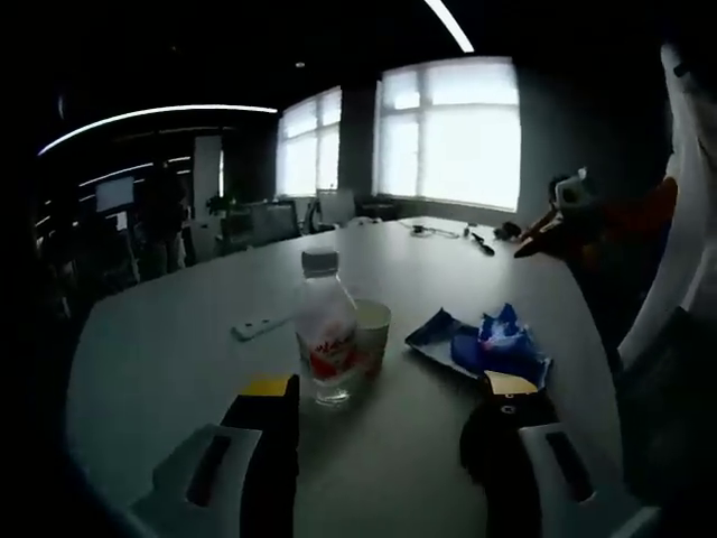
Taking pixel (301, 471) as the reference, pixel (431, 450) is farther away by 31 millimetres.
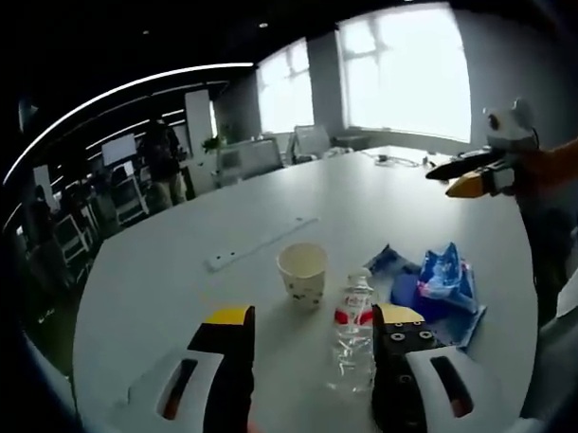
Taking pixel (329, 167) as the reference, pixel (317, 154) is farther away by 1032 millimetres.
